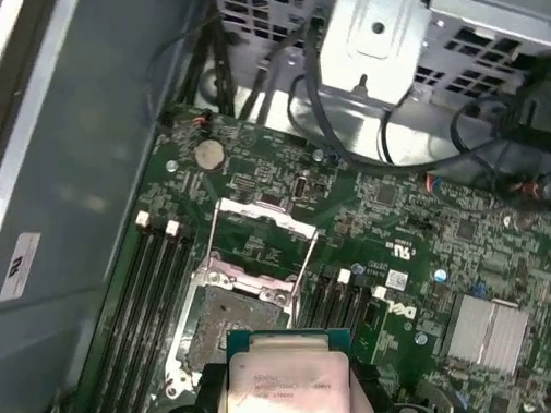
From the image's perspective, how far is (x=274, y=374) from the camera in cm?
15.5

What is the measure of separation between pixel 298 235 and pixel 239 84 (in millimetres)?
120

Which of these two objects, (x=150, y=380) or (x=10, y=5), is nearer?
(x=150, y=380)

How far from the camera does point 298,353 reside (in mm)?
157

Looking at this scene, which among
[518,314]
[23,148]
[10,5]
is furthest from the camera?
[10,5]

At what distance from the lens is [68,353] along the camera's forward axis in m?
0.269

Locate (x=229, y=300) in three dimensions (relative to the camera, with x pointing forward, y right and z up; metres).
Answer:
(0.286, -0.031, -0.062)

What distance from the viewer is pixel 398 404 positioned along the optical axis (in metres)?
0.115

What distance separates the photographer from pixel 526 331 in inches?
11.30

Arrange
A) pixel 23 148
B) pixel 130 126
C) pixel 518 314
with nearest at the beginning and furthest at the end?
1. pixel 23 148
2. pixel 130 126
3. pixel 518 314

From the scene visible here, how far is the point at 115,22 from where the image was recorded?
193 mm

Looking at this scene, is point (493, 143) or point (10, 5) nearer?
point (493, 143)

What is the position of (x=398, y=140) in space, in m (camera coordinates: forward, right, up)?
(0.310, 0.087, 0.047)

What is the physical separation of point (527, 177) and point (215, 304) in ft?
0.741

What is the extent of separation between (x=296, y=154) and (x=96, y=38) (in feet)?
0.499

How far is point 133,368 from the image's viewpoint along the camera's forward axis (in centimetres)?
28.5

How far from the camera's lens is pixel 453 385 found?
28.5 cm

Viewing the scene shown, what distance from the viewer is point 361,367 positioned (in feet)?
0.492

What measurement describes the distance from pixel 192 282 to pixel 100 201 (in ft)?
0.270

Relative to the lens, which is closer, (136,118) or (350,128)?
(136,118)

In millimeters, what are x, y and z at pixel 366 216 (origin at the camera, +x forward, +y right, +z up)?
(294, 61, -7)

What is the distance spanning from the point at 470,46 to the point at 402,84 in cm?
6.0

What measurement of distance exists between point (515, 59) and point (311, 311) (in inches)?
7.54
